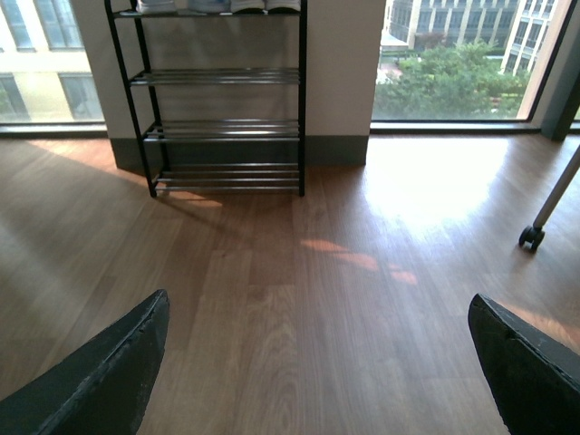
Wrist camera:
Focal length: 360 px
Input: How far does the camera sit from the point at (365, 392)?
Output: 61.1 centimetres
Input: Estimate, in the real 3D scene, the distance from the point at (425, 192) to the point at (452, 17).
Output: 73.2 centimetres
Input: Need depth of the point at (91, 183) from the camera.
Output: 122.9 centimetres
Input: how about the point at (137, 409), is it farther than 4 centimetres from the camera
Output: yes
